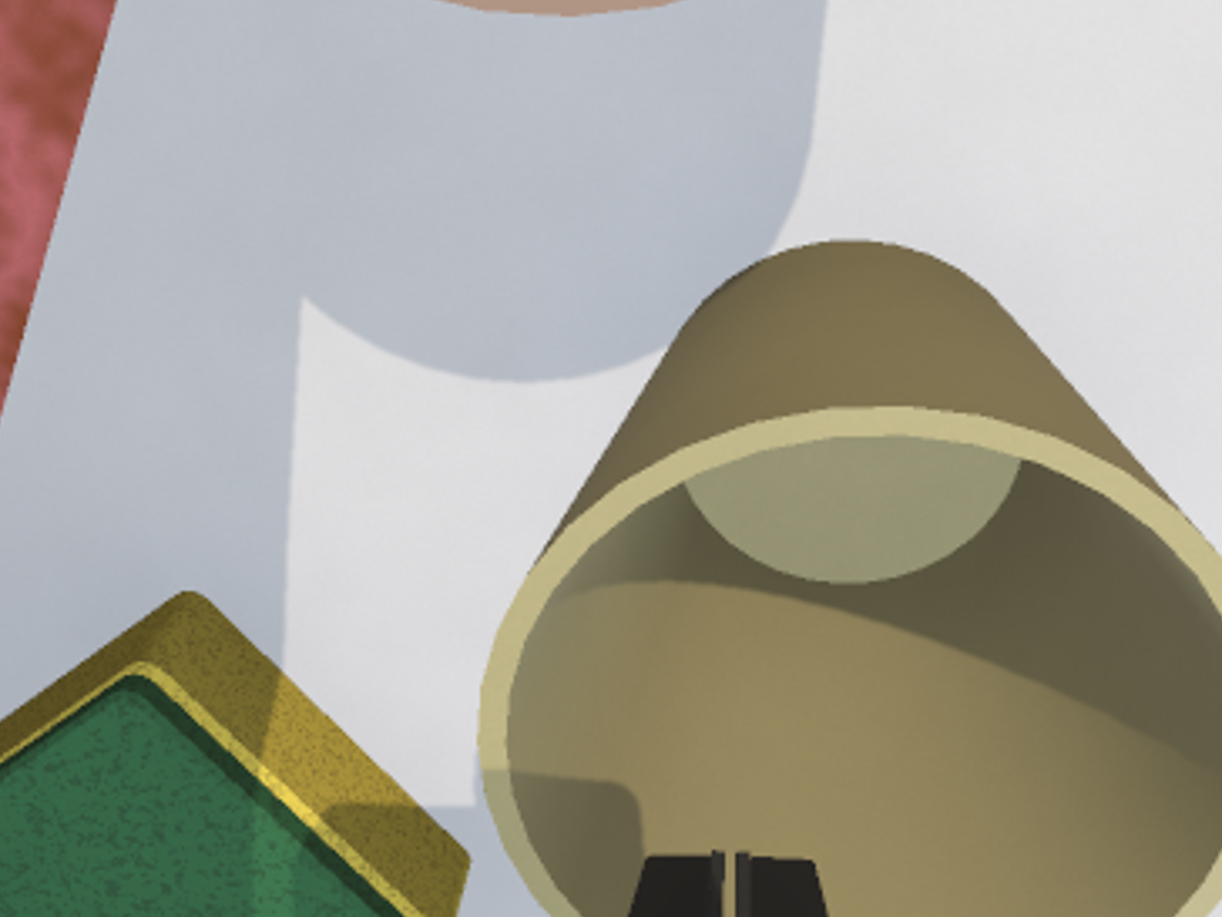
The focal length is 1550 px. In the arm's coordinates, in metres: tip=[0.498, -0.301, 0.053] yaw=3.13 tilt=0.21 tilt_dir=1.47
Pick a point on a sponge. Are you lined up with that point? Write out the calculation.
Sponge: pixel (99, 915)
Going straight down, the gripper lands at: (754, 385)
Gap right in the image ≈ -0.100 m
Gap up in the image ≈ -0.082 m
Image right, in the arm's axes = (cos(yaw), sin(yaw)) = (cos(3.13), sin(3.13)) = (-1.000, 0.012)
Image up, in the arm's axes = (-sin(yaw), cos(yaw)) = (-0.012, -1.000)
Move = gap right × image right + gap up × image up = -0.100 × (-1.000, 0.012) + (-0.082) × (-0.012, -1.000) = (0.101, 0.081) m
New position = tip + move = (0.498, -0.301) + (0.101, 0.081) = (0.599, -0.220) m
Distance to move = √(0.101² + 0.081²) = 0.129 m
Lined up (within 0.02 m)? 0.129 ≥ 0.02, so no
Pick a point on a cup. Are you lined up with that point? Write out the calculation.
Cup: pixel (884, 656)
Going straight down, the gripper lands at: (754, 385)
Gap right in the image ≈ 0.019 m
Gap up in the image ≈ -0.035 m
Image right, in the arm's axes = (cos(yaw), sin(yaw)) = (cos(3.13), sin(3.13)) = (-1.000, 0.012)
Image up, in the arm's axes = (-sin(yaw), cos(yaw)) = (-0.012, -1.000)
Move = gap right × image right + gap up × image up = 0.019 × (-1.000, 0.012) + (-0.035) × (-0.012, -1.000) = (-0.019, 0.035) m
New position = tip + move = (0.498, -0.301) + (-0.019, 0.035) = (0.479, -0.266) m
Distance to move = √((-0.019)² + 0.035²) = 0.040 m
Lined up (within 0.02 m)? 0.040 ≥ 0.02, so no
